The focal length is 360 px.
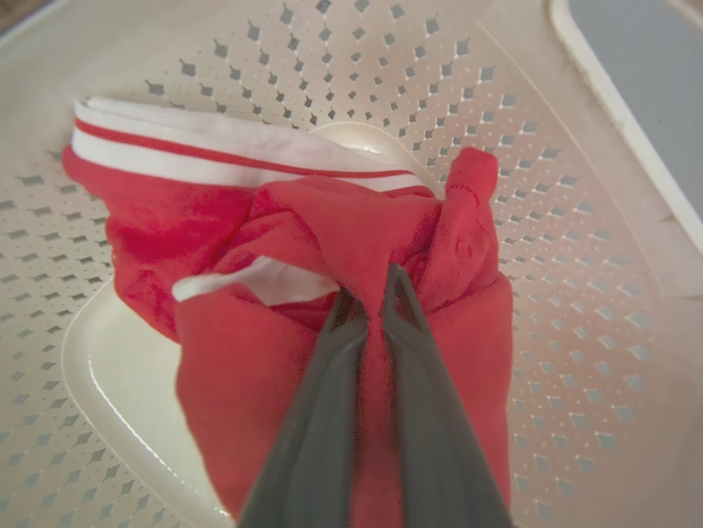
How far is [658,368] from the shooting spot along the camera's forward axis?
0.446 ft

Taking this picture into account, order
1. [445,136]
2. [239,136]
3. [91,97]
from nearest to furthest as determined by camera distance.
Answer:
[91,97], [239,136], [445,136]

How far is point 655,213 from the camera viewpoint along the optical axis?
0.118 meters

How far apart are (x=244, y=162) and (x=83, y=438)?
17.9 centimetres

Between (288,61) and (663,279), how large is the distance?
0.565 feet

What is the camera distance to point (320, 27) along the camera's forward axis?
0.136 m

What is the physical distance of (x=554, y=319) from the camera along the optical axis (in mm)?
195

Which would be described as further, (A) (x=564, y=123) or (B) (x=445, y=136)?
(B) (x=445, y=136)

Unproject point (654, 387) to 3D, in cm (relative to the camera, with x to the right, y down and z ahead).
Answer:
(12.4, 5.1, 13.6)

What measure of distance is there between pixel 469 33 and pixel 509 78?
0.075 ft

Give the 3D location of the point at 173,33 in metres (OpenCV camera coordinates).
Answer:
(-0.054, -0.070, 0.111)

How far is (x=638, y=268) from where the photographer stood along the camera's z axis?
0.450 feet

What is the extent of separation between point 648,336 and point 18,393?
292 mm

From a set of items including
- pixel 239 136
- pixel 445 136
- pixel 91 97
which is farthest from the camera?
pixel 445 136

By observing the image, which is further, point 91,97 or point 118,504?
point 118,504

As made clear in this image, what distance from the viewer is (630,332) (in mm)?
151

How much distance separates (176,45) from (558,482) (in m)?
0.220

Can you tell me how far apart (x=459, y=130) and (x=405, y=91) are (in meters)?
0.034

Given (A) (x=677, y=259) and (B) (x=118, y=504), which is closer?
(A) (x=677, y=259)

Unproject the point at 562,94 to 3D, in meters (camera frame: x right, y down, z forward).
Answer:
(0.077, -0.062, 0.122)

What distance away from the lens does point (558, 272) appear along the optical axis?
0.185 meters

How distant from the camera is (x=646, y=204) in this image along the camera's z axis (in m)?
0.119

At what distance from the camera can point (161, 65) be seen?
0.390 feet
